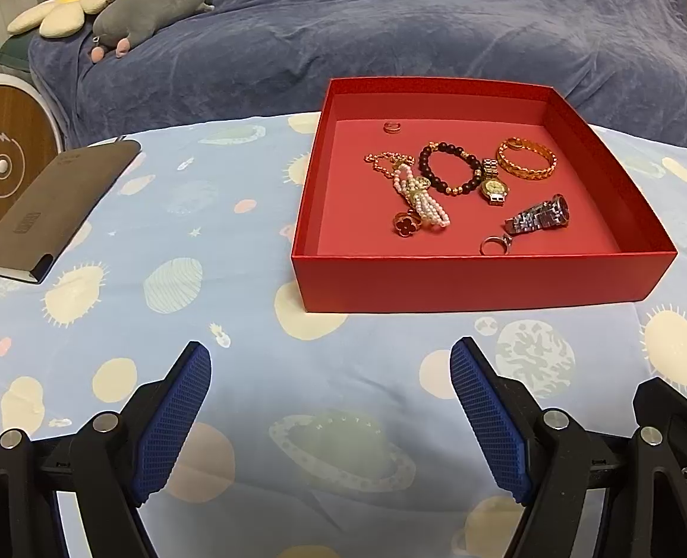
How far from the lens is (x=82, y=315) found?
226mm

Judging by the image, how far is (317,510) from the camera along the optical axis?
0.148 m

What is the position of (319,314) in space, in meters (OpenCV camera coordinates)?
(-0.014, 0.021, 0.219)

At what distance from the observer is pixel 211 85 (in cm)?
73.6

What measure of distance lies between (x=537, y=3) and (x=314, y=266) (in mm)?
1119

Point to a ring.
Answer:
(494,244)

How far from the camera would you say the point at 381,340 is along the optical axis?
20.5 cm

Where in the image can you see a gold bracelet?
[528, 158]

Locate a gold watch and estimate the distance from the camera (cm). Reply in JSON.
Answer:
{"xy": [494, 189], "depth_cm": 26.7}

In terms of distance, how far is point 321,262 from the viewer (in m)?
0.182

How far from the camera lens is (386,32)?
649mm

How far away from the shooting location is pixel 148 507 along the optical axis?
0.478 feet

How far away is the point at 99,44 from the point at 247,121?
86.9 cm

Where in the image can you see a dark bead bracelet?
(449, 167)

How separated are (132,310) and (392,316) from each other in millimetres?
176

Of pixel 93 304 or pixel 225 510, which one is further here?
pixel 93 304

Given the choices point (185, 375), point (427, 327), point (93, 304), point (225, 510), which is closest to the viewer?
point (185, 375)

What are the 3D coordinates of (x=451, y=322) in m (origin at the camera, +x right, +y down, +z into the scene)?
(0.063, 0.026, 0.208)

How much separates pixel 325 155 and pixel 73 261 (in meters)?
0.243

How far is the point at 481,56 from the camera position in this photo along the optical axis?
0.638m

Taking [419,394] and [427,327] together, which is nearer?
[419,394]

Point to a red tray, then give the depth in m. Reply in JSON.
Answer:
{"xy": [479, 281], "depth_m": 0.188}

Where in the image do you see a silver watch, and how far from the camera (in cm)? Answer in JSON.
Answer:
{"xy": [538, 219], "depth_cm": 24.6}
